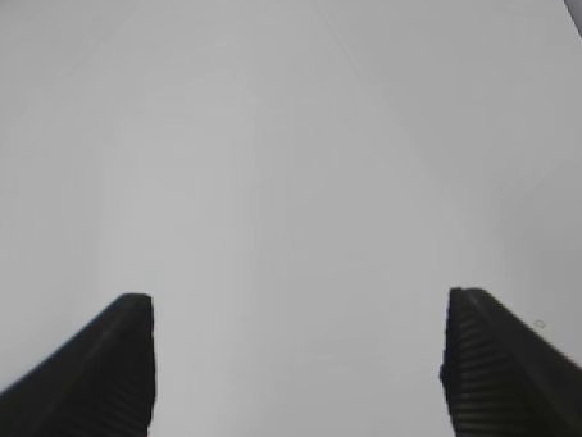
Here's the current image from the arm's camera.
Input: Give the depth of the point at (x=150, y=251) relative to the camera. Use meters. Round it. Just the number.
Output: 0.40
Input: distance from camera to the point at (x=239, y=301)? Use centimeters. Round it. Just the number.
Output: 38
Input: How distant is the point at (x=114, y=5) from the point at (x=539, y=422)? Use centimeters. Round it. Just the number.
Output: 52
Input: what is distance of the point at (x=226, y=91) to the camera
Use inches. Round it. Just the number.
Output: 19
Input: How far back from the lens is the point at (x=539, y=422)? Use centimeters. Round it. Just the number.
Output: 8
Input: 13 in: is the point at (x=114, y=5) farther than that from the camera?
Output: Yes.
